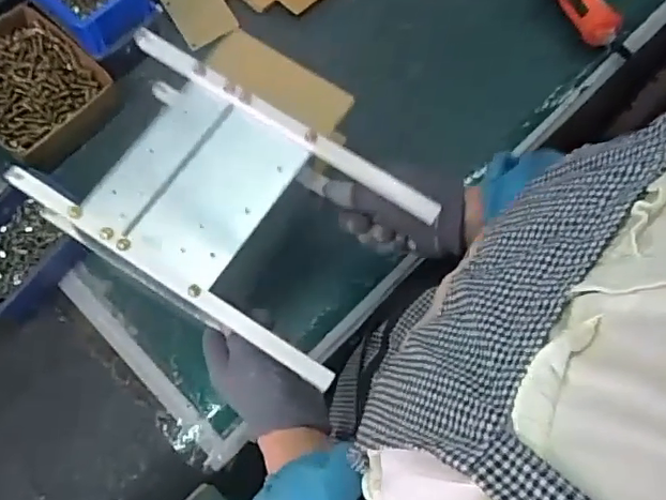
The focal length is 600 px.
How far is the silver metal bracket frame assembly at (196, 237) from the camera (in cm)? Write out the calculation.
Edge pixels: (5, 179), (333, 379)
True span ≈ 30.0 cm
Span in pixels = sqrt((333 - 5)^2 + (379 - 179)^2) = 384 px
Distance from the camera = focal length * true span / span in pixels = 600 * 30.0 / 384 = 46.9 cm
